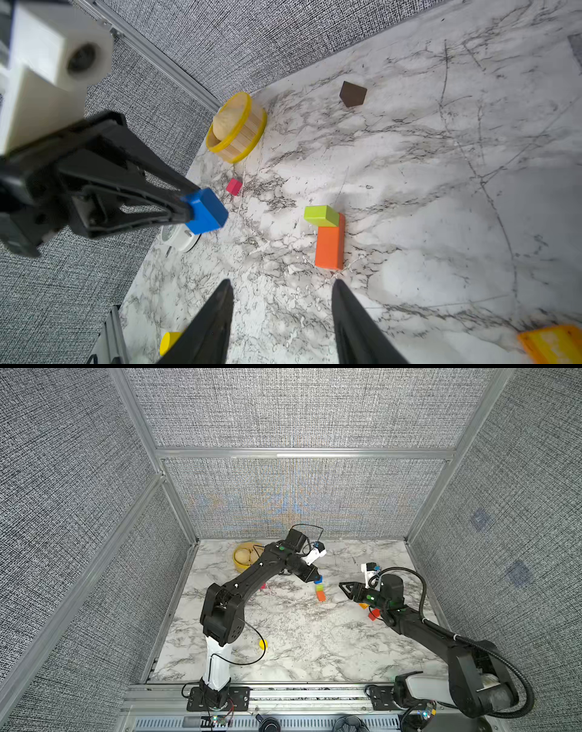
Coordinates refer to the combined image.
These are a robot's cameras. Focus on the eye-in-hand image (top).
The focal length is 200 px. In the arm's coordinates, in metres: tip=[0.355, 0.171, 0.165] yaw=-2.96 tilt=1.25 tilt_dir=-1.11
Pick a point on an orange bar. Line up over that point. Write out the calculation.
Orange bar: pixel (329, 243)
Going straight down, the gripper lands at: (385, 319)
Gap right in the picture ≈ -0.037 m
Gap up in the picture ≈ 0.072 m
Picture right, in the arm's axes = (cos(yaw), sin(yaw)) = (cos(-2.96), sin(-2.96)) = (-0.984, -0.181)
Picture up, in the arm's axes = (-sin(yaw), cos(yaw)) = (0.181, -0.984)
Move = gap right * picture right + gap up * picture up = -0.037 * (-0.984, -0.181) + 0.072 * (0.181, -0.984) = (0.049, -0.064) m
Target = tip + move = (0.355, 0.171) + (0.049, -0.064) = (0.404, 0.107) m
Length of the move = sqrt(0.049^2 + (-0.064)^2) = 0.081 m
Lined up already (within 0.02 m)? 0.081 >= 0.02, so no
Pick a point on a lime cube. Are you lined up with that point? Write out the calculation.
Lime cube: pixel (320, 215)
Going straight down, the gripper lands at: (385, 319)
Gap right in the picture ≈ -0.027 m
Gap up in the picture ≈ 0.089 m
Picture right, in the arm's axes = (cos(yaw), sin(yaw)) = (cos(-2.96), sin(-2.96)) = (-0.984, -0.181)
Picture up, in the arm's axes = (-sin(yaw), cos(yaw)) = (0.181, -0.984)
Move = gap right * picture right + gap up * picture up = -0.027 * (-0.984, -0.181) + 0.089 * (0.181, -0.984) = (0.043, -0.083) m
Target = tip + move = (0.355, 0.171) + (0.043, -0.083) = (0.398, 0.088) m
Length of the move = sqrt(0.043^2 + (-0.083)^2) = 0.093 m
Lined up (within 0.02 m)? 0.093 >= 0.02, so no
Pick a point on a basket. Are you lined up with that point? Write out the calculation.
Basket: pixel (243, 138)
Going straight down, the gripper lands at: (385, 319)
Gap right in the picture ≈ -0.197 m
Gap up in the picture ≈ 0.334 m
Picture right, in the arm's axes = (cos(yaw), sin(yaw)) = (cos(-2.96), sin(-2.96)) = (-0.984, -0.181)
Picture up, in the arm's axes = (-sin(yaw), cos(yaw)) = (0.181, -0.984)
Move = gap right * picture right + gap up * picture up = -0.197 * (-0.984, -0.181) + 0.334 * (0.181, -0.984) = (0.254, -0.293) m
Target = tip + move = (0.355, 0.171) + (0.254, -0.293) = (0.609, -0.122) m
Length of the move = sqrt(0.254^2 + (-0.293)^2) = 0.388 m
Lined up (within 0.02 m)? 0.388 >= 0.02, so no
